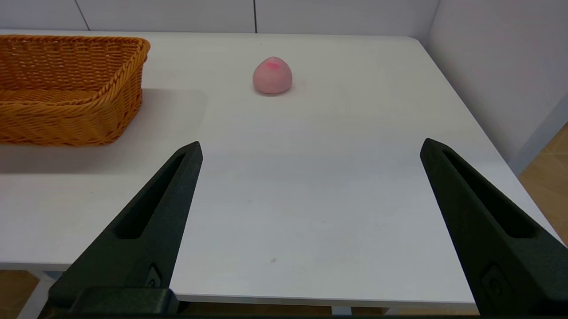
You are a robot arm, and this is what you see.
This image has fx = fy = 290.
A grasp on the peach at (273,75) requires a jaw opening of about 6 centimetres.
